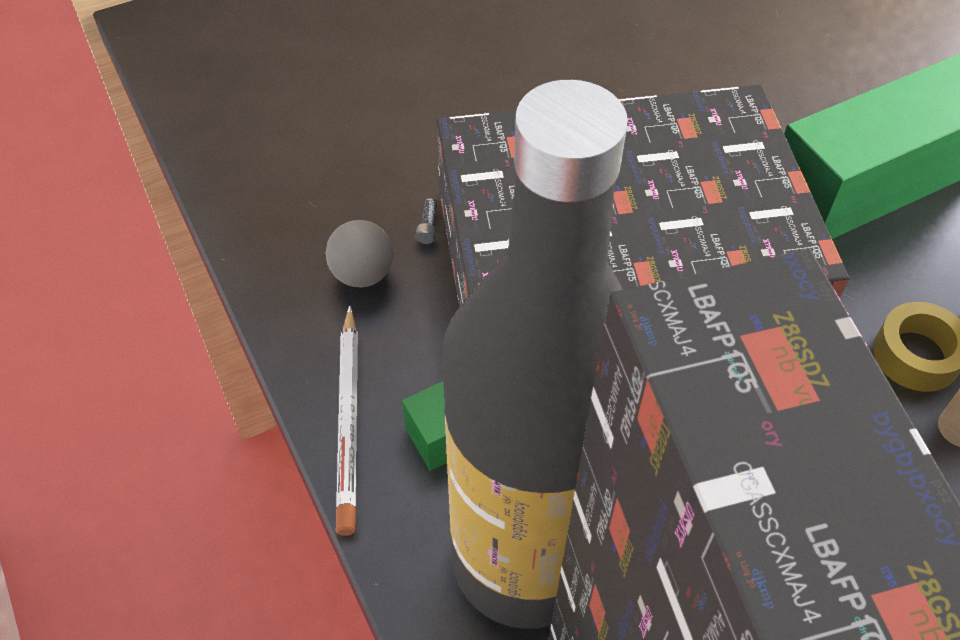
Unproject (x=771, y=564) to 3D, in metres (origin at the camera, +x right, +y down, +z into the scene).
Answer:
(0.062, 0.052, 0.220)

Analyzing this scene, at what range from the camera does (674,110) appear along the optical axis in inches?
24.16

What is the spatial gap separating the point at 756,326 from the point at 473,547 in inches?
8.91

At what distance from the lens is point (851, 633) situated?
0.21 m

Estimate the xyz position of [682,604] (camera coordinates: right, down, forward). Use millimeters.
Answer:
(51, 72, 260)

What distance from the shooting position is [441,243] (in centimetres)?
64.1

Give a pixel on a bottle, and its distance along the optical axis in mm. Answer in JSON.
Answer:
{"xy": [532, 356], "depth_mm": 331}

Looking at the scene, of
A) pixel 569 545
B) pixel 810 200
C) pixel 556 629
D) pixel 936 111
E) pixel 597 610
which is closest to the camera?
pixel 597 610

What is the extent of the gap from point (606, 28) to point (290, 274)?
12.22 inches

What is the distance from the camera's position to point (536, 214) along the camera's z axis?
292 millimetres

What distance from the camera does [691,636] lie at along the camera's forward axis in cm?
25.8

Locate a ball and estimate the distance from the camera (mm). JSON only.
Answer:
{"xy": [359, 253], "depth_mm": 590}

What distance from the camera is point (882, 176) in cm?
61.2

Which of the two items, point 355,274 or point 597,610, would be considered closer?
point 597,610

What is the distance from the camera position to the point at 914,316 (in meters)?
0.59

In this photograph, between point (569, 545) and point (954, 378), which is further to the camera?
point (954, 378)

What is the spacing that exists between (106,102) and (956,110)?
4.530 feet

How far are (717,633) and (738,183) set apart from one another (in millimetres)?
384

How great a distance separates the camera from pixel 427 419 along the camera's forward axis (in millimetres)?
534
